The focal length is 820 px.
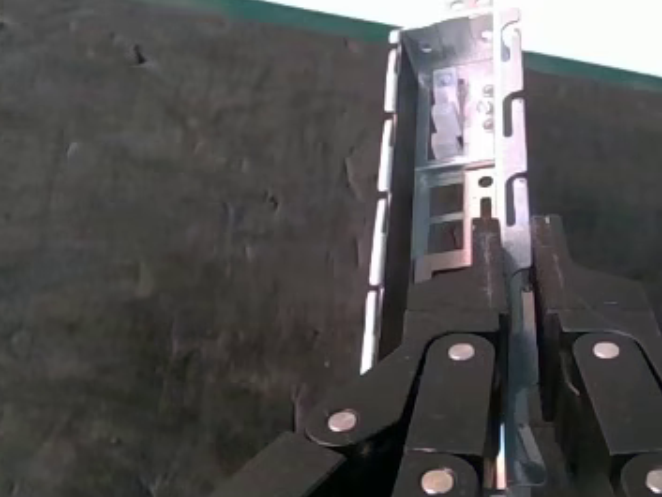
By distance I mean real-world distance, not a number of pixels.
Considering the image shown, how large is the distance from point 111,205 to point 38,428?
0.183ft

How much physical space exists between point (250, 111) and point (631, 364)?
145 mm

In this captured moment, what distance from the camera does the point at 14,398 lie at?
18.2 cm

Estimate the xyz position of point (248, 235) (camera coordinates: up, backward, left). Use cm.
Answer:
(0.3, -21.2, 2.0)

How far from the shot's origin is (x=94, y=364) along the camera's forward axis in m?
0.19

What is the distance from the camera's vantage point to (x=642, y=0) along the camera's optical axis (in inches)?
19.37

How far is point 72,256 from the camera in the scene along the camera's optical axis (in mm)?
200

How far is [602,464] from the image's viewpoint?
0.315 ft

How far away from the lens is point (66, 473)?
17.6 centimetres

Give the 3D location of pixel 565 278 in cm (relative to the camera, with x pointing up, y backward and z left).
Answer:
(-0.5, -13.9, -4.1)

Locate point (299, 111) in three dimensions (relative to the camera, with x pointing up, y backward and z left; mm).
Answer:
(39, -234, 8)

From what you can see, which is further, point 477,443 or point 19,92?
point 19,92

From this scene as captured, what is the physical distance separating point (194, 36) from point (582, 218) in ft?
0.41

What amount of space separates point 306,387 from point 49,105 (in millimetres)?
96

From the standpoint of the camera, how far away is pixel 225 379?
19.3 cm

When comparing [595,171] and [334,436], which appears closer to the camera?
[334,436]

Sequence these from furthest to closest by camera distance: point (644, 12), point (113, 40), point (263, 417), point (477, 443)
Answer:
point (644, 12) → point (113, 40) → point (263, 417) → point (477, 443)

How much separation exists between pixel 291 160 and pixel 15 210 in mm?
67

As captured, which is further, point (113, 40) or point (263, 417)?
point (113, 40)

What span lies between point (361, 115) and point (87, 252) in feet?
0.28

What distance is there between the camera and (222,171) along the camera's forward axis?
219mm

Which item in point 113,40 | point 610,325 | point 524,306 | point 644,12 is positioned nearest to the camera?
point 610,325

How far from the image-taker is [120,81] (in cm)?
22.6
